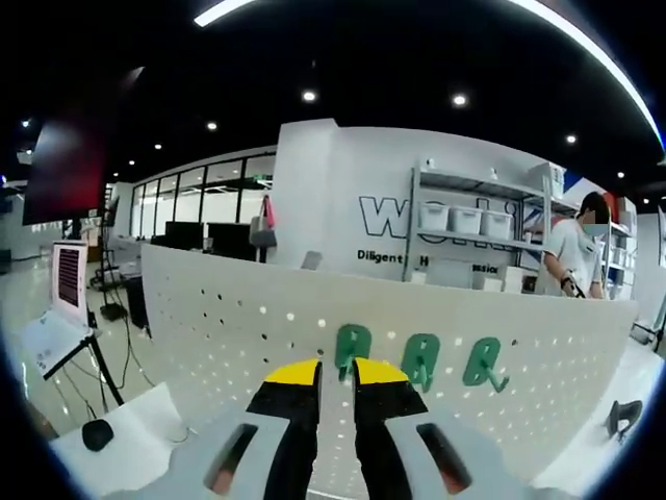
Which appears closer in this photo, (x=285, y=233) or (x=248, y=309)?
(x=248, y=309)

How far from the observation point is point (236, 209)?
11.663 feet

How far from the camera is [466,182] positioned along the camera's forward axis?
1.854 meters

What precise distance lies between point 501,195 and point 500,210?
0.219m

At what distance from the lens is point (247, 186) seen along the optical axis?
3.465 metres

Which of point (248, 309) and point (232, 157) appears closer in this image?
point (248, 309)

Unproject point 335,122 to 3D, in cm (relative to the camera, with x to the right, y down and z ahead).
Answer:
(-1.0, -174.1, 245.7)

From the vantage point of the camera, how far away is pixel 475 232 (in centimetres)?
173.5

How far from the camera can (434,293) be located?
13.5cm

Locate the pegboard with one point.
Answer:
(239,333)

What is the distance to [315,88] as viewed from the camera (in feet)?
6.851

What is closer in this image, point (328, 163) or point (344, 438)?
point (344, 438)

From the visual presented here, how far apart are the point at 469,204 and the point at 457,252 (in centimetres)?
59.8

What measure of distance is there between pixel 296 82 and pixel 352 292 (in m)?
2.858

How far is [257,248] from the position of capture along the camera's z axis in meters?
2.519

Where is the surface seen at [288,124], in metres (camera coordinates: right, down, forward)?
(-0.623, -1.743, 2.461)

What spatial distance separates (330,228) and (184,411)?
96.70 inches

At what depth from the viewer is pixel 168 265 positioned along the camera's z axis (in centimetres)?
20.8
